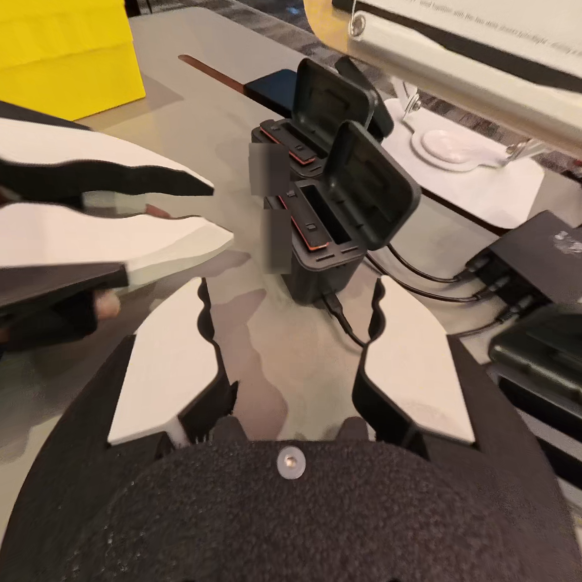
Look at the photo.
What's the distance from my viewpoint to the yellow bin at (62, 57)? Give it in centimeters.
The yellow bin at (62, 57) sits about 22.3 centimeters away.
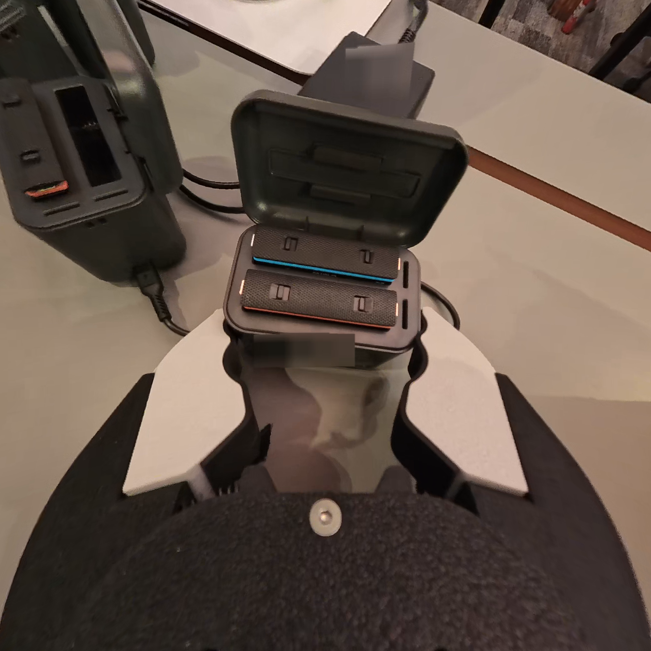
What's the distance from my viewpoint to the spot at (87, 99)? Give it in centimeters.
The spot at (87, 99) sits about 11.7 centimeters away.
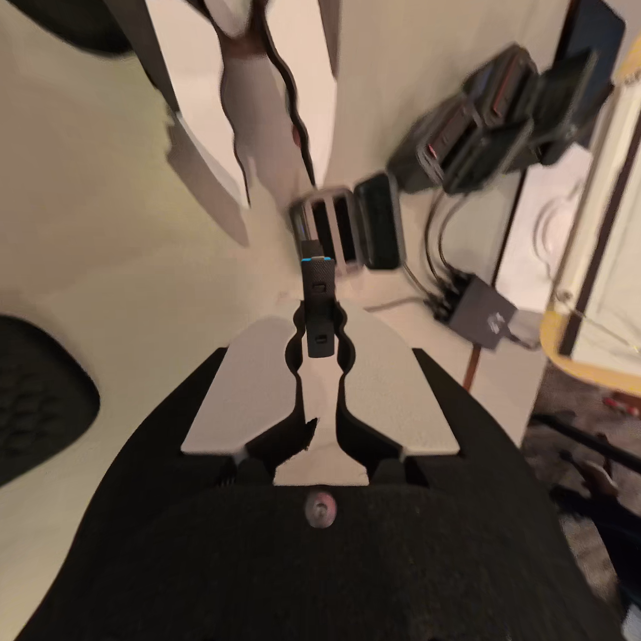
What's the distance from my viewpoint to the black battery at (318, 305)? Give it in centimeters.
The black battery at (318, 305) sits about 12.7 centimeters away.
